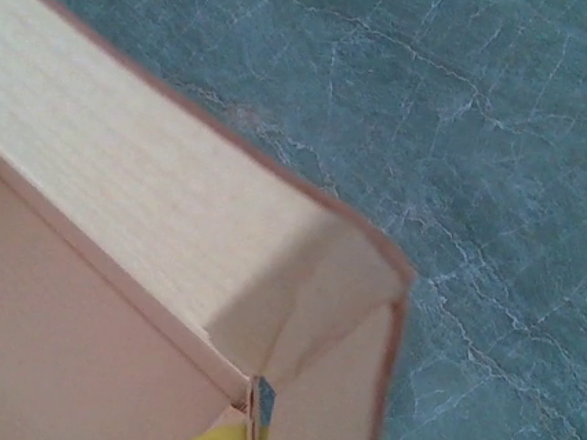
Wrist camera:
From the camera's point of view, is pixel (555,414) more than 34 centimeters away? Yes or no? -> No
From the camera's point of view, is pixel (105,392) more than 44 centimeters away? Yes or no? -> No
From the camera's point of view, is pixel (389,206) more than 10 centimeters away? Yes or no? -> Yes
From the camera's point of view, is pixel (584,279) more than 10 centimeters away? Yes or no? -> Yes
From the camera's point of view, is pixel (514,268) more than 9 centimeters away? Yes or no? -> Yes
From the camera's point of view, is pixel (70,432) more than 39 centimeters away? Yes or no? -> No
